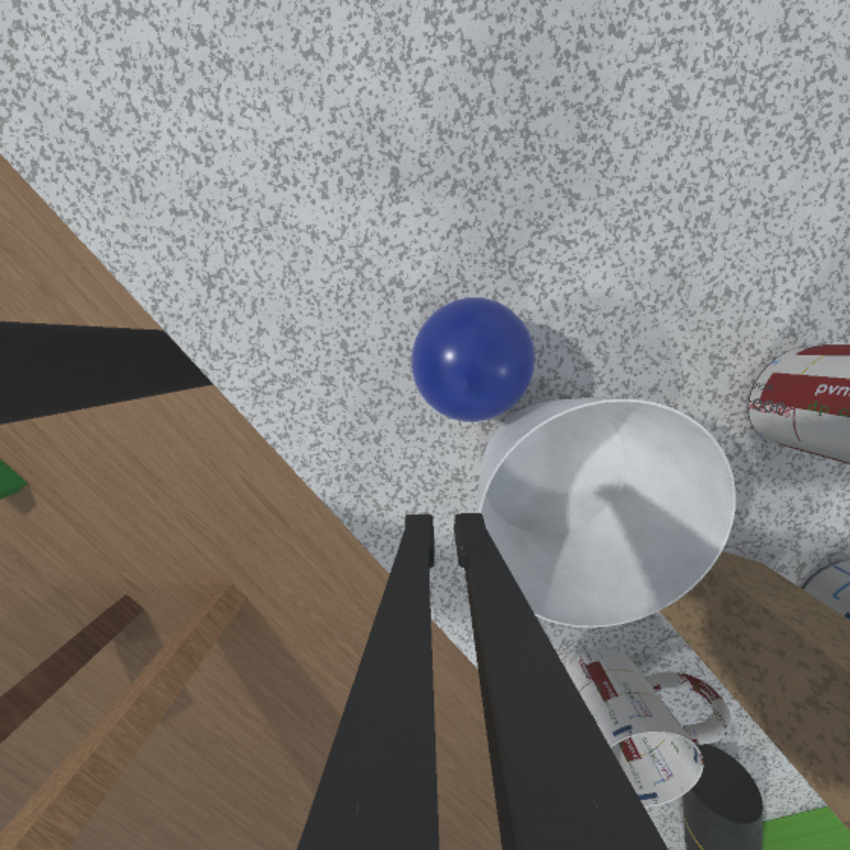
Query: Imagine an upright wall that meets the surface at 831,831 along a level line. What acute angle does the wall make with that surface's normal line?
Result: ~90°
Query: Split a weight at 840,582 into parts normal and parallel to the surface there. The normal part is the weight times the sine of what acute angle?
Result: ~0°
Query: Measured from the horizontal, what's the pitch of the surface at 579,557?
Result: ~78°
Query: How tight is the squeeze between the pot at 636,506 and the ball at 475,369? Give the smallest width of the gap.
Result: ~9 mm
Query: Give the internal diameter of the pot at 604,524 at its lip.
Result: ~124 mm
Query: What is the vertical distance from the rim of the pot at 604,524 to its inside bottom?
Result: ~68 mm
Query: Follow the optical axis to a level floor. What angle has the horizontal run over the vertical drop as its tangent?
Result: ~14°
